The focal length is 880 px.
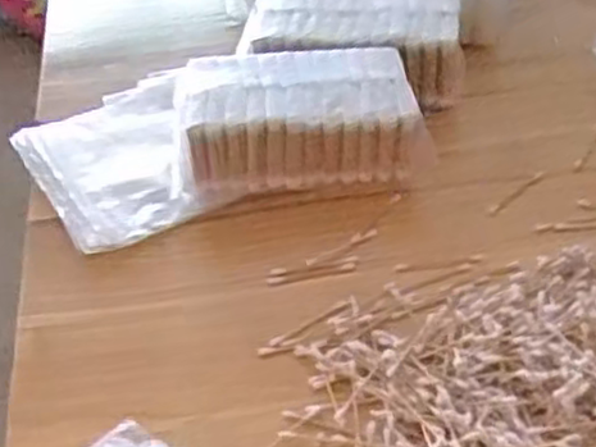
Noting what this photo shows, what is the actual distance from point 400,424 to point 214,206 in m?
0.269

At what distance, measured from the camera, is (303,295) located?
2.187 feet

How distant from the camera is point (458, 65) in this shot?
0.793m

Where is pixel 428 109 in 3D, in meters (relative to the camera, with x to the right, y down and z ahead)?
(0.120, -0.105, 0.810)

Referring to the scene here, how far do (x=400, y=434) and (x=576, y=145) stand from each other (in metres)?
0.333

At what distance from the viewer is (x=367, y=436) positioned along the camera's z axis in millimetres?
561

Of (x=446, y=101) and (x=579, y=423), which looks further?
(x=446, y=101)

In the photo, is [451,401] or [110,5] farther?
[110,5]

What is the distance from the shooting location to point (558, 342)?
56.5 cm

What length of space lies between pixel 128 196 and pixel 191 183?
5.8 cm

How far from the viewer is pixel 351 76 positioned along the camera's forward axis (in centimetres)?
74.9

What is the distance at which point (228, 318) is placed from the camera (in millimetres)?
665

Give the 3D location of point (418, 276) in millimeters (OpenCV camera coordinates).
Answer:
(91, 40, 665)

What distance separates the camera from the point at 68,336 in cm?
64.5

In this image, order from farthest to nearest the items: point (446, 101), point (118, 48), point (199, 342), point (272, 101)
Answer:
point (118, 48)
point (446, 101)
point (272, 101)
point (199, 342)

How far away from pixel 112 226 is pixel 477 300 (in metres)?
0.296

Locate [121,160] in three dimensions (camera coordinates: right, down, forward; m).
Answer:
(-0.156, -0.055, 0.782)

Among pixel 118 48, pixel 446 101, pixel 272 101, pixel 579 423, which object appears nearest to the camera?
pixel 579 423

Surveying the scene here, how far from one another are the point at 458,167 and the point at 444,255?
0.097 metres

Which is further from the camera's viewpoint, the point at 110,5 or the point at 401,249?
the point at 110,5

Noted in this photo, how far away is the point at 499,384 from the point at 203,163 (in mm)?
302

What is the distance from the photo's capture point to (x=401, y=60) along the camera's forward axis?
2.490ft

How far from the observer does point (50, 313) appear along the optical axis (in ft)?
2.159
